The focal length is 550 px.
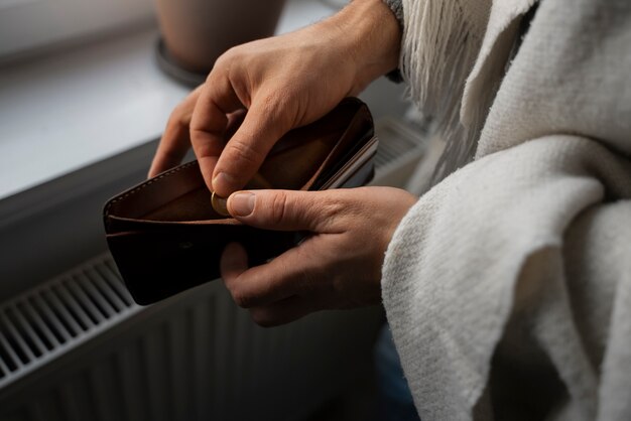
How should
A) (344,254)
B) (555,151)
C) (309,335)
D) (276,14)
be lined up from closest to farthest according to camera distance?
(555,151)
(344,254)
(276,14)
(309,335)

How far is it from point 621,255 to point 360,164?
0.74ft

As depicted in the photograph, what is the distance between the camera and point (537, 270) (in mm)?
344

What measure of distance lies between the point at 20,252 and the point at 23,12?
26 cm

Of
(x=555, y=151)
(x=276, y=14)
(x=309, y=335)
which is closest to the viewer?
(x=555, y=151)

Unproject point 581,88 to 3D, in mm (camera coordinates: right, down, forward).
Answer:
(176, -81, 366)

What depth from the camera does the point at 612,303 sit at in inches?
13.2

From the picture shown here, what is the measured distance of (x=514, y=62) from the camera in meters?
0.39

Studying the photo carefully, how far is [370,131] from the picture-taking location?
48cm

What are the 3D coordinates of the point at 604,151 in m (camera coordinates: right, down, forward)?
(0.20, -0.04, 0.38)

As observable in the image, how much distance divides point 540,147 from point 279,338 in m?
0.50

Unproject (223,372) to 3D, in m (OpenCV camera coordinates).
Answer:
(-0.12, 0.21, 0.73)

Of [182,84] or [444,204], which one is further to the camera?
[182,84]

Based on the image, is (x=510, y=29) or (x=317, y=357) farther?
(x=317, y=357)

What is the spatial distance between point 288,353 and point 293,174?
0.43m

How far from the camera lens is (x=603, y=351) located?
34 cm

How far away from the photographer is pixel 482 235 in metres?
0.36

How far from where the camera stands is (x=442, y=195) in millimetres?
396

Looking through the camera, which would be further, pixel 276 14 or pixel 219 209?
pixel 276 14

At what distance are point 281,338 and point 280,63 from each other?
0.43 m

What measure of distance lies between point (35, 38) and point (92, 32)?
7cm

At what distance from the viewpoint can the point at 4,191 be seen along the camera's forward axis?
0.49 meters

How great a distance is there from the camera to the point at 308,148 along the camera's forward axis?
18.5 inches
